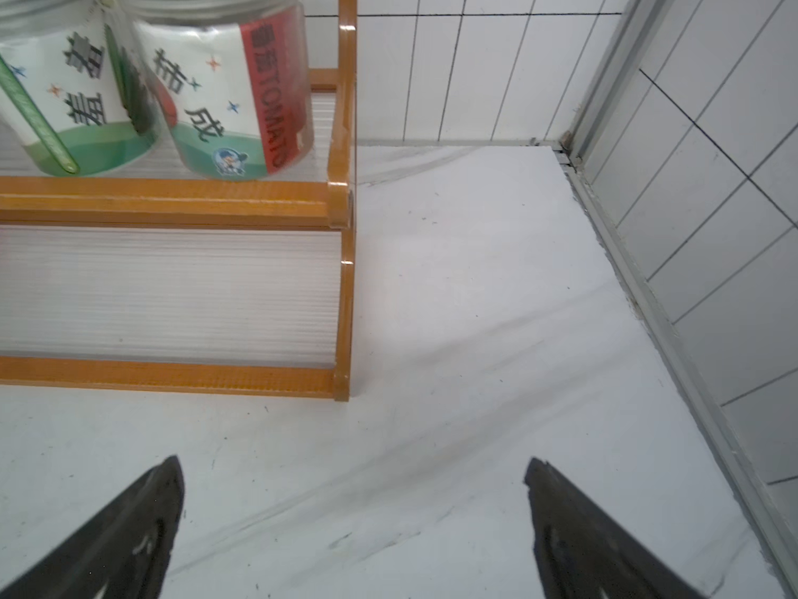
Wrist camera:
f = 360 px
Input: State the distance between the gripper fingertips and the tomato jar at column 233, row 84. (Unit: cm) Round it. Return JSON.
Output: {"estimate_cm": 16}
